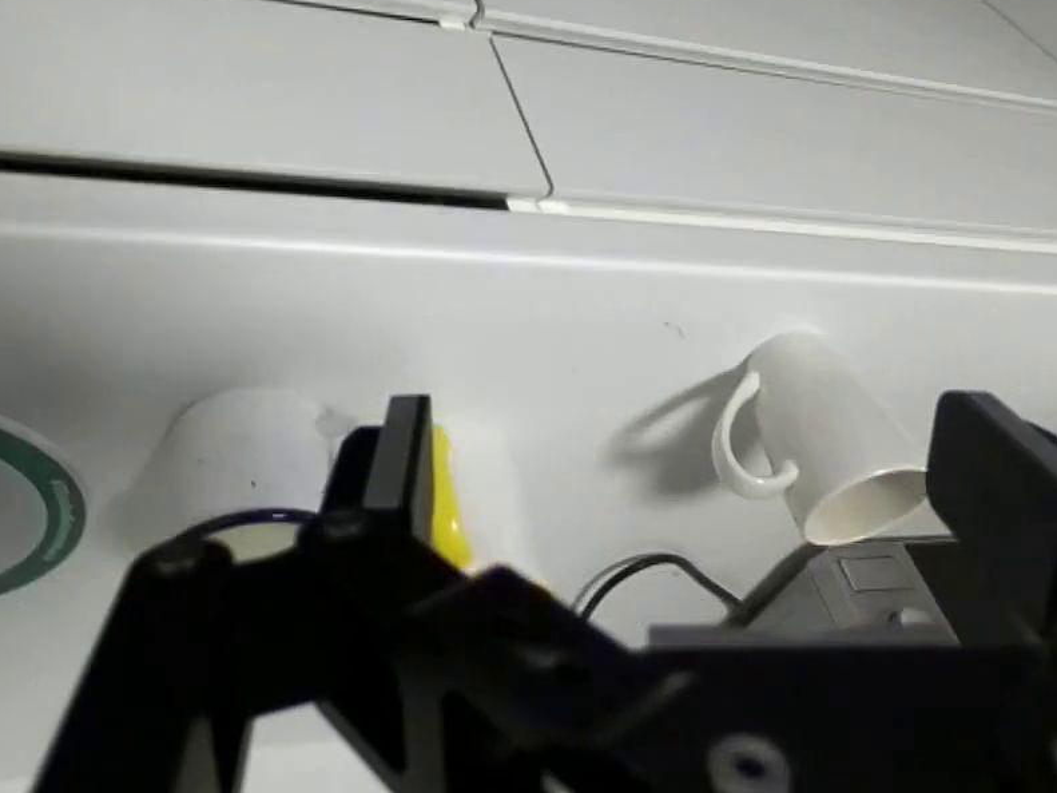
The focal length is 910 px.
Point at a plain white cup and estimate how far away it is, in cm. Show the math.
Position in the image: (843, 476)
Endpoints: (743, 374), (877, 533)
Size in the image = sqrt((877 - 743)^2 + (533 - 374)^2) = 208 px
Actual size ≈ 10.5 cm
Distance from the camera = focal length * actual size / size in the image = 910 * 10.5 / 208 = 45.9 cm
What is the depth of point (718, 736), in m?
0.075
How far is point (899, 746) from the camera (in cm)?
7.7
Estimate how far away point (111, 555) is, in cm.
51.8
